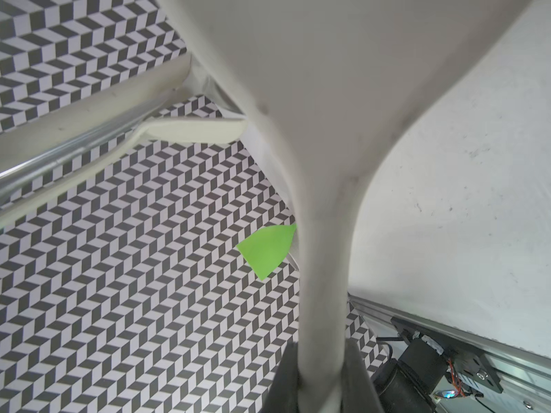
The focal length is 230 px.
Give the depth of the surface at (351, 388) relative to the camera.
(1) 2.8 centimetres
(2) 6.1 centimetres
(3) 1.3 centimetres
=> (2) 6.1 centimetres
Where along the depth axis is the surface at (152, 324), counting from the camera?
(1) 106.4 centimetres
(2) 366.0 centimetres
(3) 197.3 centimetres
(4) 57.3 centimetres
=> (4) 57.3 centimetres
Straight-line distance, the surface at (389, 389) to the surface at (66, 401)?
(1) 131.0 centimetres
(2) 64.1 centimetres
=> (2) 64.1 centimetres
